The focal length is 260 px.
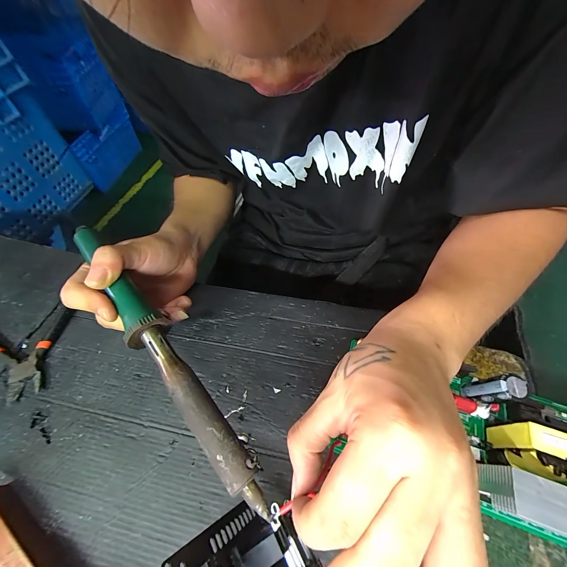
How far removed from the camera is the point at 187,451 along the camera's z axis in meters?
0.210

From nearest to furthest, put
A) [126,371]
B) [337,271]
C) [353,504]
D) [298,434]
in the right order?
[353,504], [298,434], [126,371], [337,271]

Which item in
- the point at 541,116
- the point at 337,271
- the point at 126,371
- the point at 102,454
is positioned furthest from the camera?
the point at 337,271

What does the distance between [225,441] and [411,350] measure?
12.4cm

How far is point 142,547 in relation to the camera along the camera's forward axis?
178 mm

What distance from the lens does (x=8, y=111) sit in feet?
1.359

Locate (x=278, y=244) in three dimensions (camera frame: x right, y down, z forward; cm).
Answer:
(-0.9, -6.4, 41.9)

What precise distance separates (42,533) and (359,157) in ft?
1.275

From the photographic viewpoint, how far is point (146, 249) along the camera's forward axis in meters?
0.228

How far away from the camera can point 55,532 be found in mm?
185

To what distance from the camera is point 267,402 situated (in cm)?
22.7

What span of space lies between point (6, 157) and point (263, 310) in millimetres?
517

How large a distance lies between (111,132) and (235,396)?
5.970 feet

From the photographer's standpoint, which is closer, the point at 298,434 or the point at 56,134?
the point at 298,434

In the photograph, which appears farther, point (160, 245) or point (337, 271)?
point (337, 271)

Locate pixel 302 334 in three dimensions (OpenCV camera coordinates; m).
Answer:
(0.020, 0.052, 0.260)

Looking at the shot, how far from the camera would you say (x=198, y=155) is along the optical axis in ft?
1.150

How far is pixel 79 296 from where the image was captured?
0.646 feet

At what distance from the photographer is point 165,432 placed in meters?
0.218

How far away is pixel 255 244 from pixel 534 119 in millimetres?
341

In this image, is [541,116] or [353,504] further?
[541,116]

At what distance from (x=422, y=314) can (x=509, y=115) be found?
0.152 meters

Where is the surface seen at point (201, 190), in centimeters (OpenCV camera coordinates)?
(-12.0, -13.6, 37.3)
